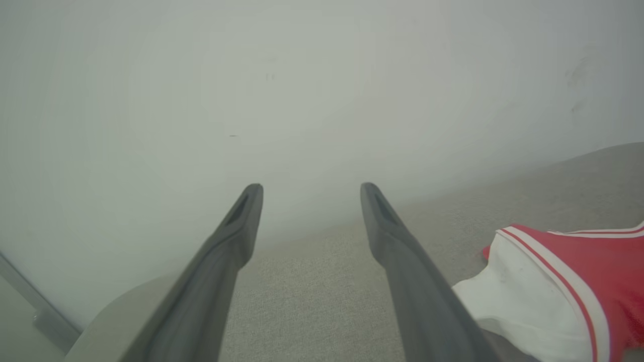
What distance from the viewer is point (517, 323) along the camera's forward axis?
0.641 ft

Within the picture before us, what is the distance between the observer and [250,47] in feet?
1.458

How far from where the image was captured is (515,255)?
0.768ft

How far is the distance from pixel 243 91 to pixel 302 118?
0.124 meters

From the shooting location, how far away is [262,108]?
48.7 cm

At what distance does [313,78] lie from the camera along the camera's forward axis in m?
0.479

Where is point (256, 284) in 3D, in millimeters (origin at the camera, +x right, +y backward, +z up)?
(-87, -339, -153)

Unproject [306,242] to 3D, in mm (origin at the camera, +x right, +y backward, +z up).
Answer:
(-21, -407, -112)

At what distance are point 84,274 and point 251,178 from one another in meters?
0.485

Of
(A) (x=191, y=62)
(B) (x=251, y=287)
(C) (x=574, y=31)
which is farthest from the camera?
(C) (x=574, y=31)

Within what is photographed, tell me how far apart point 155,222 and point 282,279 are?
38.3 centimetres

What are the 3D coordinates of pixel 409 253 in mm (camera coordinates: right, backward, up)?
(26, -71, -23)

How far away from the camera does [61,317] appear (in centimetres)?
60.1

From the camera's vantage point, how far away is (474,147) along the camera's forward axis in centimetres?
59.2

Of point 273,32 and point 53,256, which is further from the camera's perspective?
point 53,256

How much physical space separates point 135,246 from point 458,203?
689mm

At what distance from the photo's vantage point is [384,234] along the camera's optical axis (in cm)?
8.0

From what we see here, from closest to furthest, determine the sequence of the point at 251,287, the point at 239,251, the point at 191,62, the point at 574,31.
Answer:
the point at 239,251 < the point at 251,287 < the point at 191,62 < the point at 574,31

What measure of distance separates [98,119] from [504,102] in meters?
0.860

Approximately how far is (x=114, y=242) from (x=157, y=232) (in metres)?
0.104

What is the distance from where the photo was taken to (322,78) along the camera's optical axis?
0.481 meters

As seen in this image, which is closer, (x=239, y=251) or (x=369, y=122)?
(x=239, y=251)

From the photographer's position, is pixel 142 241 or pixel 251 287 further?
pixel 142 241
